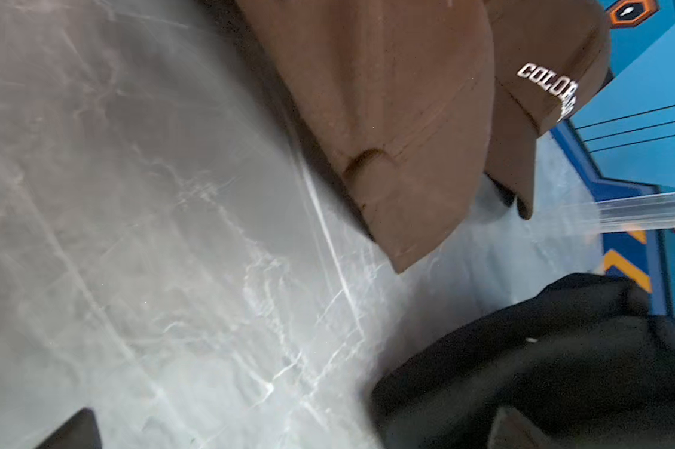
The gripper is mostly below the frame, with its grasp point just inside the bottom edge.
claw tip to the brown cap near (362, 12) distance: 4 inches
